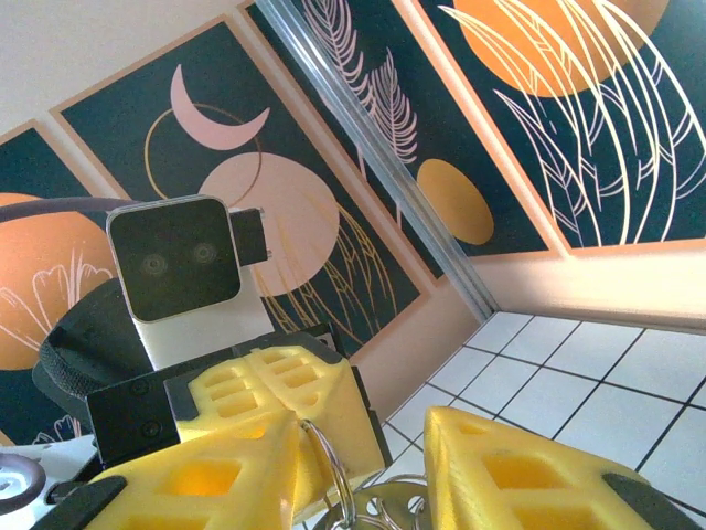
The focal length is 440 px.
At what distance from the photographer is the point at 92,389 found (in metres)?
0.22

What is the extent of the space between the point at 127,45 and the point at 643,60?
718 millimetres

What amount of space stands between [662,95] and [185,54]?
2.242 feet

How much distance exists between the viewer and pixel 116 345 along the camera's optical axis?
8.76 inches

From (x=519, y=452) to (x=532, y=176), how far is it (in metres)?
0.57

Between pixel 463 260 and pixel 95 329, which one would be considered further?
pixel 463 260

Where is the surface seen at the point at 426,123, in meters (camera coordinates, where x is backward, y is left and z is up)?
(-0.683, -0.116, 0.230)

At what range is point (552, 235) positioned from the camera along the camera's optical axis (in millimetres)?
624

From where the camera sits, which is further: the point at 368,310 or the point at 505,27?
the point at 368,310

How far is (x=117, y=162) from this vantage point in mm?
690

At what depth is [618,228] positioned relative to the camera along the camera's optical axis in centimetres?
52.4

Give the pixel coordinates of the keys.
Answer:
(381, 507)

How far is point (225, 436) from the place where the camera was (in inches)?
3.02

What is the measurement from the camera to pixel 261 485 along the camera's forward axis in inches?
2.48

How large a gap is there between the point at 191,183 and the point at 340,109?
29.7cm

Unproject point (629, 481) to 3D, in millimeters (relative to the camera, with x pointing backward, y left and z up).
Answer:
(-61, -39, -30)

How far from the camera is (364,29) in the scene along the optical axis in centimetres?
65.1

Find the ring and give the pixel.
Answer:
[332,465]
